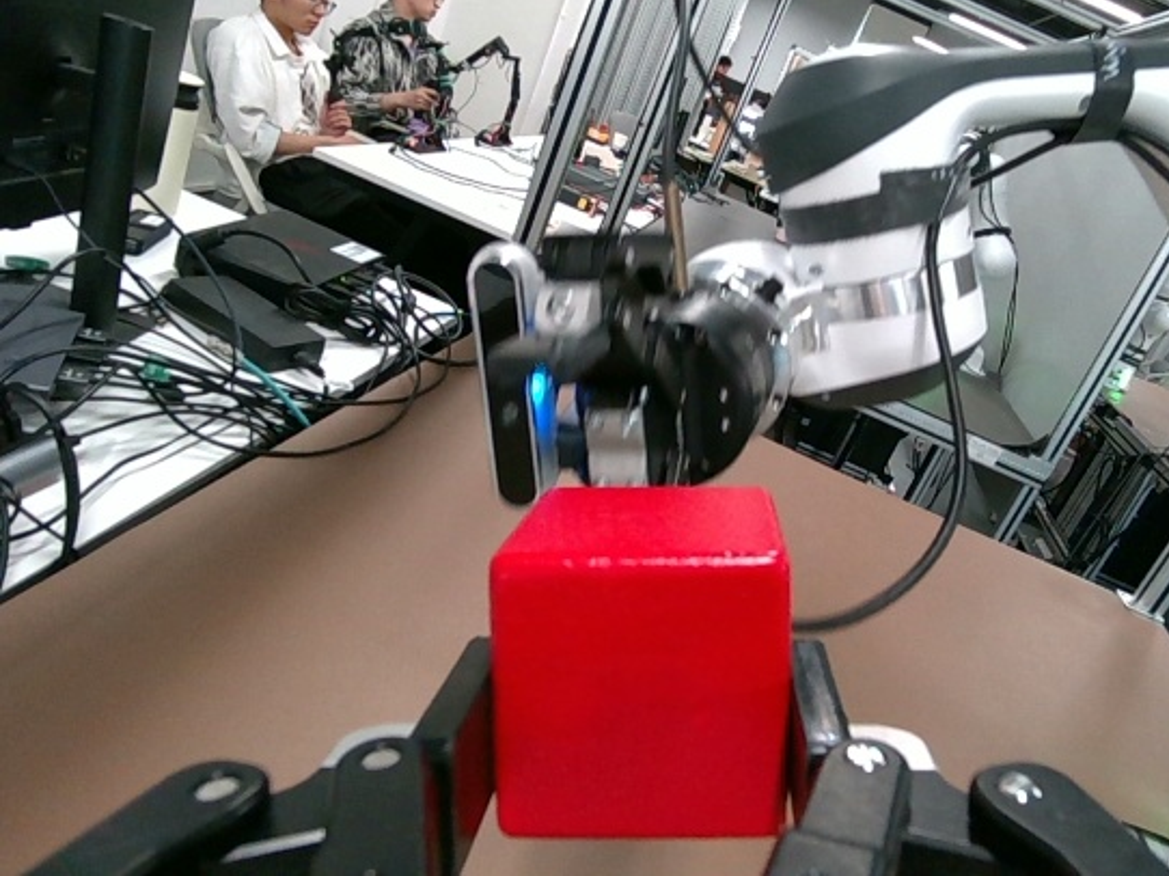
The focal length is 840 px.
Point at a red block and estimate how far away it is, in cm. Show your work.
Pixel: (639, 600)
Endpoints: (492, 662), (790, 662)
Apparent size = 790 - 492 = 298 px
Physical size ≈ 4.9 cm
Distance from the camera = focal length · physical size / apparent size = 840 · 4.9 / 298 = 13.8 cm
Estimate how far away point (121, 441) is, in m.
0.75
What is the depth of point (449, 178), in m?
2.28
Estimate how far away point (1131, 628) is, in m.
1.33
